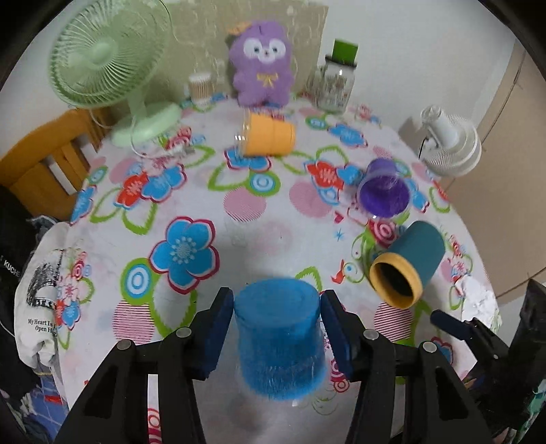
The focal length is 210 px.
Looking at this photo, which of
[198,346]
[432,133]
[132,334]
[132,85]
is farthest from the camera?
[432,133]

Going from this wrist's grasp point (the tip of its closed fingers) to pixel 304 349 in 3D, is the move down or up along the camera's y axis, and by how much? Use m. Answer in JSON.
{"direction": "down", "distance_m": 0.031}

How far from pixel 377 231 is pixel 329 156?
0.15m

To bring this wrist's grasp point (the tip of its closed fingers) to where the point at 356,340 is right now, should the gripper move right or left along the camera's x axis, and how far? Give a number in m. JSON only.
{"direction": "right", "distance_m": 0.034}

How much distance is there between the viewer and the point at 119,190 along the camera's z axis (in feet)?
0.85

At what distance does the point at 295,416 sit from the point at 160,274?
0.675ft

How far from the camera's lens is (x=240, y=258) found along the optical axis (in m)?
0.23

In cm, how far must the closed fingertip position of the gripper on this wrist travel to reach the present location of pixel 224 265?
10.4

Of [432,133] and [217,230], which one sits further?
[432,133]

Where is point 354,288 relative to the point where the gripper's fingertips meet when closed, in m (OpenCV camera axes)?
(0.090, 0.021, 0.088)

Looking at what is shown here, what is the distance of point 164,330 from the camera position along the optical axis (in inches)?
6.96

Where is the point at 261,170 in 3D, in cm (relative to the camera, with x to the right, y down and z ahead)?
(-1.9, -9.9, 29.4)

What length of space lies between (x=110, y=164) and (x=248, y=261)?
33.2cm

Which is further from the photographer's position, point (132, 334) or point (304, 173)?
point (304, 173)

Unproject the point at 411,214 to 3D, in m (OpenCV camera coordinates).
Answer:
(0.219, -0.038, 0.284)

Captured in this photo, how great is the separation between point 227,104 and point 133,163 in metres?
0.25

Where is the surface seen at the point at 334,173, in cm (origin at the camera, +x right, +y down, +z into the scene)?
(9.3, -10.0, 30.7)

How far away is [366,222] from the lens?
26.6cm

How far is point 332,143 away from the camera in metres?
0.35

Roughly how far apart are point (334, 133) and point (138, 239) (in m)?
0.39

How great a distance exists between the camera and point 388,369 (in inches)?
2.23

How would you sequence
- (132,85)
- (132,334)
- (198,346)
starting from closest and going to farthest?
(198,346)
(132,334)
(132,85)

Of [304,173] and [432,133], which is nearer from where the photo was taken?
[304,173]

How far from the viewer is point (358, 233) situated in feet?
0.84

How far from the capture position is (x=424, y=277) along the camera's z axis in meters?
0.17

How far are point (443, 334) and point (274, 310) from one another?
9.96 inches

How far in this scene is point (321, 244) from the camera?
0.796 feet
